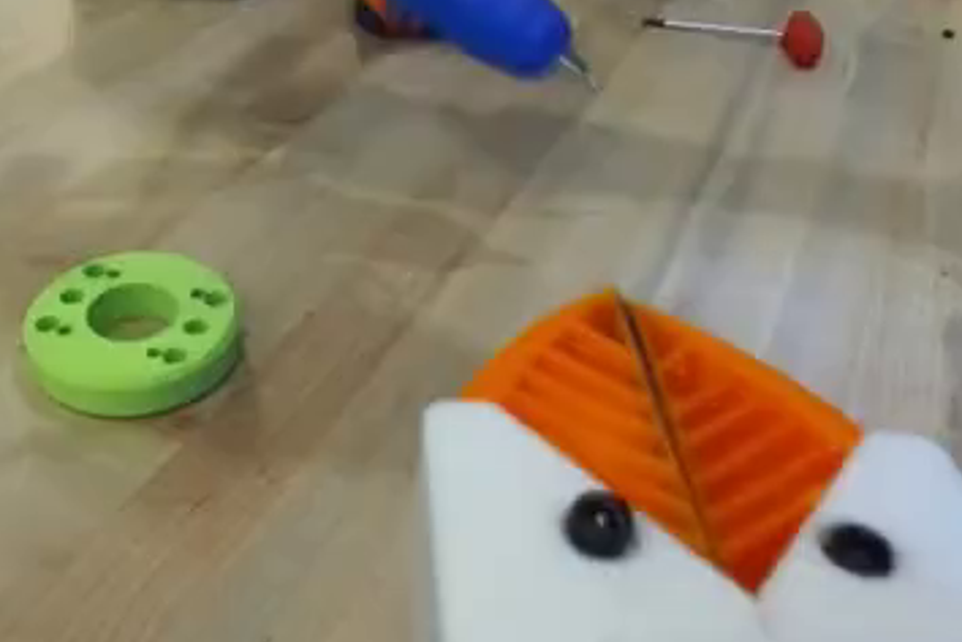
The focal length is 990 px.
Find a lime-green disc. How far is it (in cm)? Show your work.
Pixel: (134, 314)
Edge pixels: (23, 341), (237, 326)
Apparent span = sqrt((237 - 23)^2 + (341 - 326)^2) = 215 px
Actual span ≈ 8.5 cm
Distance from the camera = focal length * actual span / apparent span = 990 * 8.5 / 215 = 39.1 cm
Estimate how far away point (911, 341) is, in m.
0.454
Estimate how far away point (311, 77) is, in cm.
63.7
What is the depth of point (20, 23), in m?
0.681
